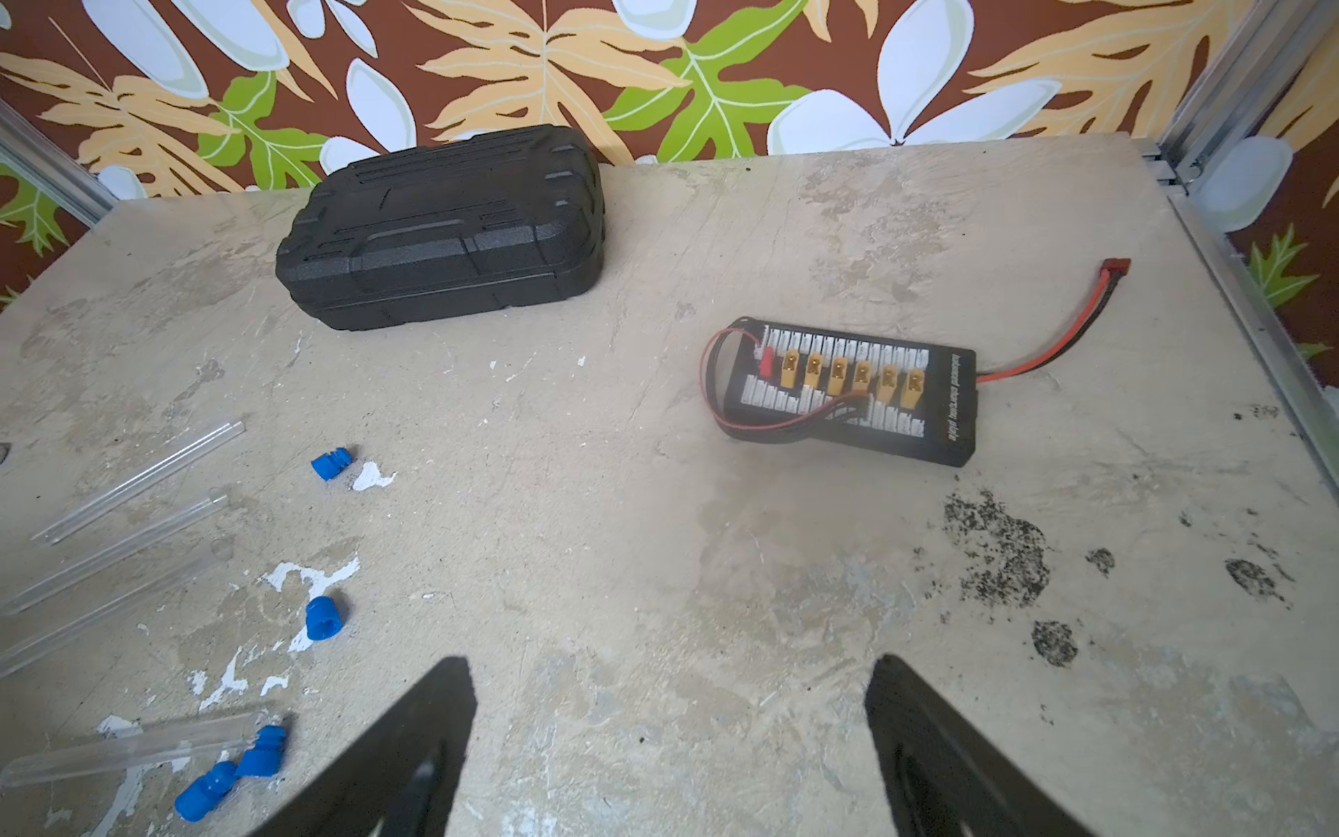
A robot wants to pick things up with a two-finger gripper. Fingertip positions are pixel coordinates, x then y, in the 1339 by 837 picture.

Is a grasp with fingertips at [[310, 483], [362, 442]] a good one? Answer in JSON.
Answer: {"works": true}

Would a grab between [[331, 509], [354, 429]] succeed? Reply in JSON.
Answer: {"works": true}

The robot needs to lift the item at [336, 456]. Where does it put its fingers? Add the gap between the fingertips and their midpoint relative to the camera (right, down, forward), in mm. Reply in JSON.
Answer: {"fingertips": [[305, 488], [372, 448]], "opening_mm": 50, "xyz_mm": [-231, 34, 331]}

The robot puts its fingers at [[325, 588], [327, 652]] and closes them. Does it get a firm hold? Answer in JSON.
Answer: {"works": true}

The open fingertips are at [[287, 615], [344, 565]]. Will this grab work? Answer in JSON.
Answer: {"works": false, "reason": "misses"}

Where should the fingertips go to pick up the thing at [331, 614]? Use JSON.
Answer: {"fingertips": [[296, 644], [356, 593]]}

